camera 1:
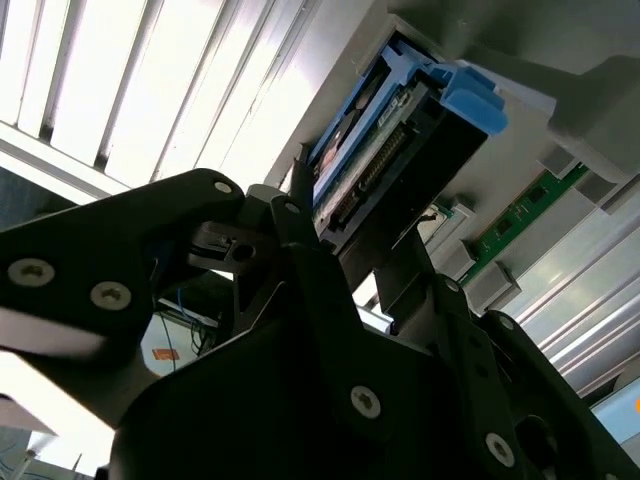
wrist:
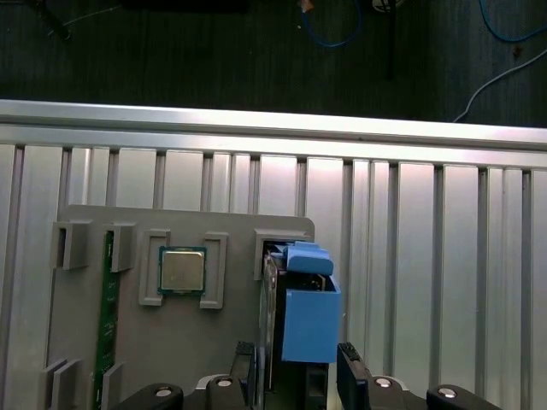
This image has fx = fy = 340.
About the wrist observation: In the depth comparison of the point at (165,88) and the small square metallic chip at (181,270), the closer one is the small square metallic chip at (181,270).
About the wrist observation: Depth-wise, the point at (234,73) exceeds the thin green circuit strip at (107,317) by 0.831 m.
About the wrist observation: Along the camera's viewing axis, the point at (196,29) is 1.088 m out.
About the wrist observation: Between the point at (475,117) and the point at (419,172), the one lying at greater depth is the point at (475,117).
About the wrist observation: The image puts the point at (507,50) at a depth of 1.140 m.
